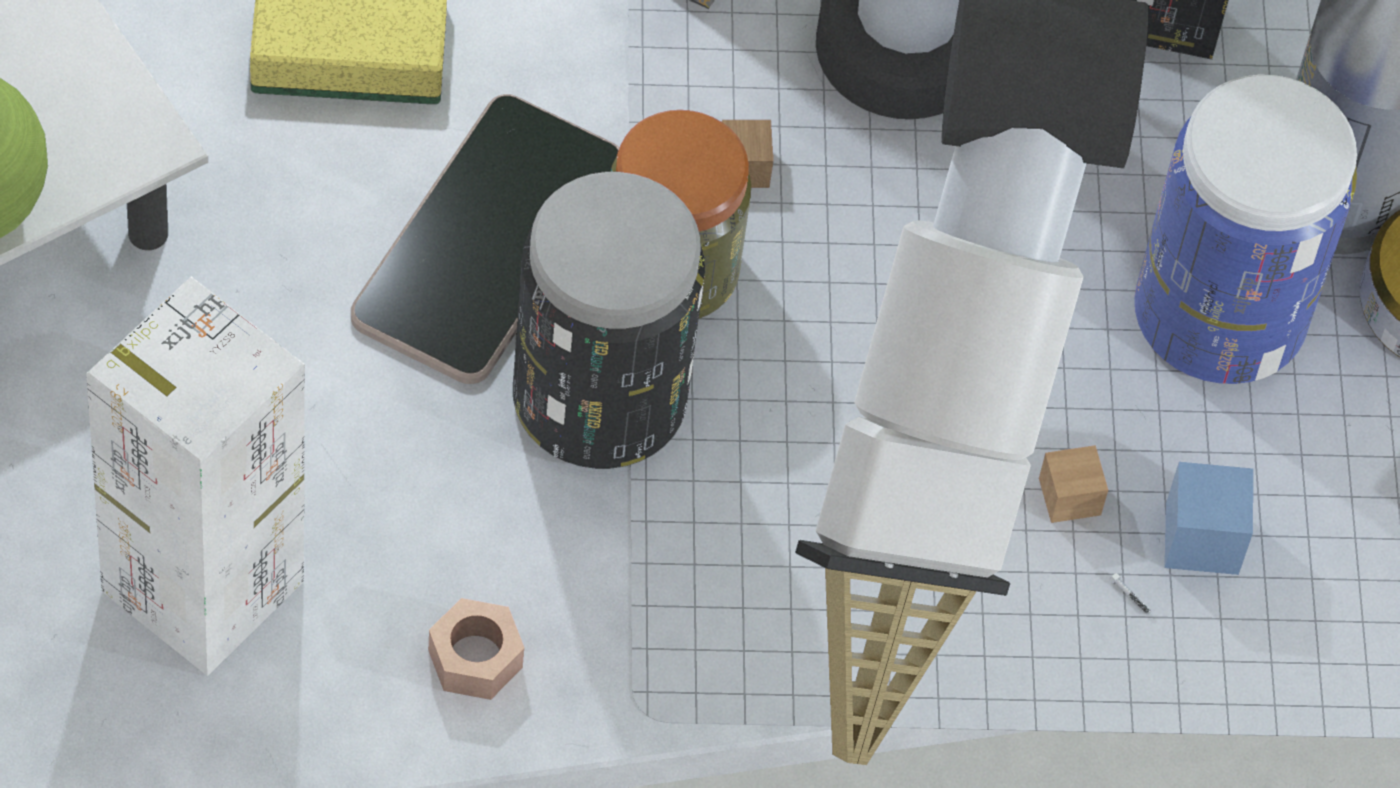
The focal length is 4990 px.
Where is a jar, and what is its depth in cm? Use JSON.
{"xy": [1246, 229], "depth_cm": 228.4}
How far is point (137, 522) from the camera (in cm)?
220.9
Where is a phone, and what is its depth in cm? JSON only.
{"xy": [475, 240], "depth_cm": 240.2}
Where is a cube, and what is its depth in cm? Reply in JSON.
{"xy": [1073, 484], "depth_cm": 233.7}
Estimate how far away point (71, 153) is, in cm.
231.5
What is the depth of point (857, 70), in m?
2.439
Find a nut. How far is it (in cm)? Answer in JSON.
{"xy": [484, 626], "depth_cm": 229.3}
